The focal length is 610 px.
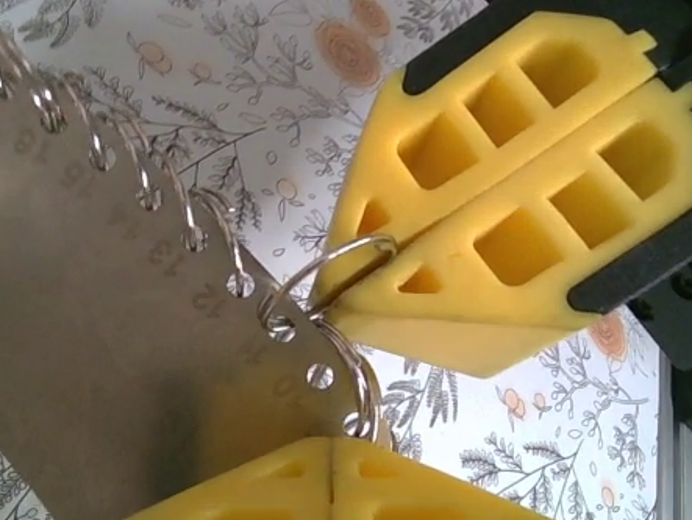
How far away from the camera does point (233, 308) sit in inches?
3.92

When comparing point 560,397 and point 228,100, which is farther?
point 560,397

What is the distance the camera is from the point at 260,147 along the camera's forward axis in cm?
23.1

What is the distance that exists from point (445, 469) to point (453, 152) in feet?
0.53

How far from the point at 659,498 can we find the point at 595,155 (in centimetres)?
28.2

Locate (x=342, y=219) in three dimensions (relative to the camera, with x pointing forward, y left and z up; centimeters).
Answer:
(9.6, 0.1, 0.6)

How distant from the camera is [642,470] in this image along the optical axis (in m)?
0.31

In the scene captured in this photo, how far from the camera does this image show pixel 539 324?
90mm

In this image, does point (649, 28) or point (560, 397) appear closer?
point (649, 28)

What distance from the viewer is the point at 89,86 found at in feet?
0.64

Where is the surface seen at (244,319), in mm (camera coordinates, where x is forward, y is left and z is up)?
(99, 17, -10)

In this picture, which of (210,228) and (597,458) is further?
(597,458)

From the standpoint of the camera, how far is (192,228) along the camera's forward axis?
0.10 meters

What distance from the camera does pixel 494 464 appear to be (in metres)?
0.24

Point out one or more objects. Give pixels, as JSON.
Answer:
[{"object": "keyring", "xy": [380, 242]}]

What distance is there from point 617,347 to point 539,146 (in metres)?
0.28

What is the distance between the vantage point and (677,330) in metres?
0.14

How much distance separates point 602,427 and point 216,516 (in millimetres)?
276
